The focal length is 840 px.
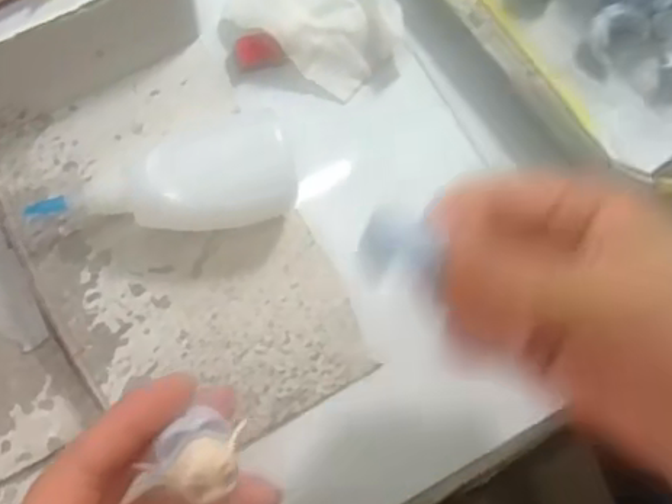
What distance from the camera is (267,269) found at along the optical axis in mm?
341

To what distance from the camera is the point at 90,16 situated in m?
0.299

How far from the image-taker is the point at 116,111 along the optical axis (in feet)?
1.109

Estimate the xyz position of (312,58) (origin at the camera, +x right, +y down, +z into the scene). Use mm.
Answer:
(-11, -83, 358)

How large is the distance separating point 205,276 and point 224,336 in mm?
25

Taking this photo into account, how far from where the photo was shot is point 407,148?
0.368m

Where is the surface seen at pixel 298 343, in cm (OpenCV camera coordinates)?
(-1.7, 3.6, 33.7)

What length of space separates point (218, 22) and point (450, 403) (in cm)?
18.7

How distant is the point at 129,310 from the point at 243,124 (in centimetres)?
9.1

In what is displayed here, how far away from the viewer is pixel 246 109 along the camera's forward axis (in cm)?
35.4

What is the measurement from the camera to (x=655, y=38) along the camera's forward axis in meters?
0.385

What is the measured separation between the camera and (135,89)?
0.339 metres

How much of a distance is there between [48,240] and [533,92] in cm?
21.0

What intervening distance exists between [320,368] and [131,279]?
82mm

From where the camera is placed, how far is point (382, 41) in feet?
1.207

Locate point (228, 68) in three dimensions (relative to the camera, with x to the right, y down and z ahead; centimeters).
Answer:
(-4.7, -7.9, 35.8)

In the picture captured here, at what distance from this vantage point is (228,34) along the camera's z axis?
1.176ft

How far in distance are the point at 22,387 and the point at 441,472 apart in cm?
16.6
